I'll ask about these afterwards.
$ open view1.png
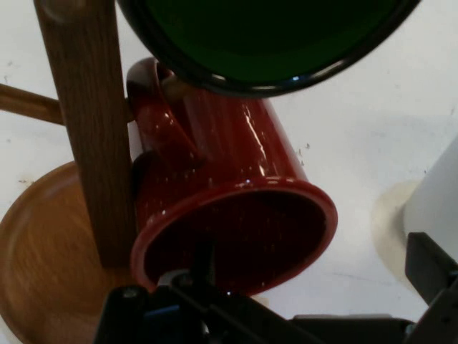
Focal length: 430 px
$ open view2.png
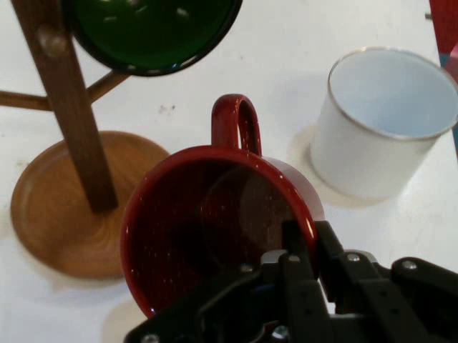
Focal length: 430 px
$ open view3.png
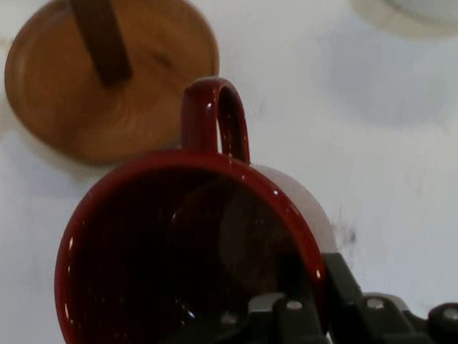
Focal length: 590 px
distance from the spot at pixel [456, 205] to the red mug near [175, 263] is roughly 0.202 m
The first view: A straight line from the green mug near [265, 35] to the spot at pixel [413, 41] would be 0.404 m long.
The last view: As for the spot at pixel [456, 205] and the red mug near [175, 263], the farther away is the spot at pixel [456, 205].
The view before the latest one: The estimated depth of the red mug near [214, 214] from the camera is 0.246 m.
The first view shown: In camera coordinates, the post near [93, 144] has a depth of 0.180 m.
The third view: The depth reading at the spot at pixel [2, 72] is 0.435 m.
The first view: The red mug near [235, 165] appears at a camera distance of 0.181 m.
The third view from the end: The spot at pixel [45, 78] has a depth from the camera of 0.384 m.
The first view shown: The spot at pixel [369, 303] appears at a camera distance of 0.286 m.
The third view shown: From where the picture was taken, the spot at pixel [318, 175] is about 0.384 m away.
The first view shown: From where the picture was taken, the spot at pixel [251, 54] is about 0.127 m away.
